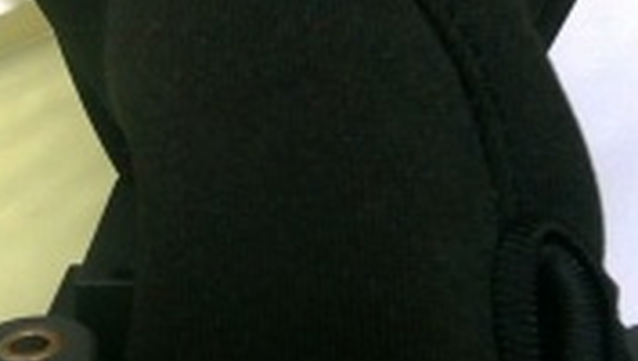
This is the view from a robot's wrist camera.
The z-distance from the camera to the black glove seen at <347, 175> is 0.073 m.
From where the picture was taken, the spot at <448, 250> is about 0.074 m away.
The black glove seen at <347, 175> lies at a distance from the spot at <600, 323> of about 0.030 m.
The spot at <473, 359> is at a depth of 0.071 m.
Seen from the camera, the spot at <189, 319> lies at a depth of 0.073 m.
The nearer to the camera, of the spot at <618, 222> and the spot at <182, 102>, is the spot at <182, 102>.
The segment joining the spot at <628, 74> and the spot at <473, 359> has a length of 0.222 m.
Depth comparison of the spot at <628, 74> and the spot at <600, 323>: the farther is the spot at <628, 74>.
